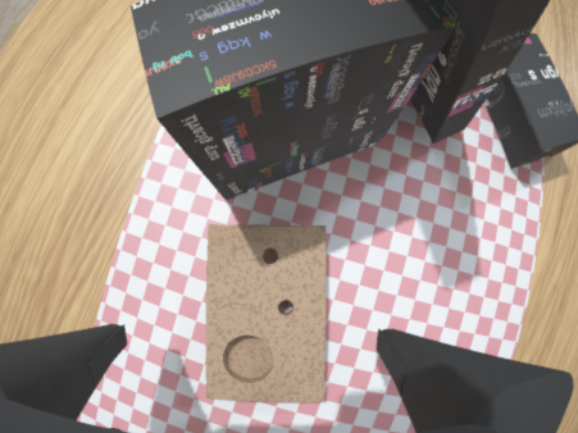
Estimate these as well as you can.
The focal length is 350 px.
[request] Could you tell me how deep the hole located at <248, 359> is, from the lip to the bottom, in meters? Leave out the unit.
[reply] 0.007
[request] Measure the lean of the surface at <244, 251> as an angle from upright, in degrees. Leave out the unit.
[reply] 90
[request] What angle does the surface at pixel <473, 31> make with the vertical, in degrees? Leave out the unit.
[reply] 17
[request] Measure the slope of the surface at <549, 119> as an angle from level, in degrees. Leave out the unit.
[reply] 0
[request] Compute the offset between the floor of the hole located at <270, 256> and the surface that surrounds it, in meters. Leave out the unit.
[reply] 0.006
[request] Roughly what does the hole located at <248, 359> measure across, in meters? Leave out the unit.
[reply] 0.022
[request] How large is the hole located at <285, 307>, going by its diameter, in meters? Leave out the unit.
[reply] 0.007
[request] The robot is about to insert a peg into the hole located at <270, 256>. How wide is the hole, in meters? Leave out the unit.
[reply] 0.007
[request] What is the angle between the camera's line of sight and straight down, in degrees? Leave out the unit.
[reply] 9
